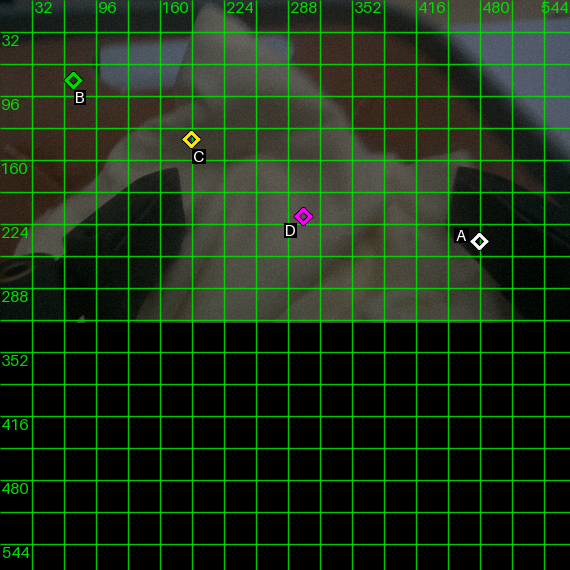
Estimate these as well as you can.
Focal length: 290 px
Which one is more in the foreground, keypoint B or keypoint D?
keypoint D
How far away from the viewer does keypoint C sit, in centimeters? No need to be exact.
10
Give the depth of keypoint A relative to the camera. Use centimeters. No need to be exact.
8
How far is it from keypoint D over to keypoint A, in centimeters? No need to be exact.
5
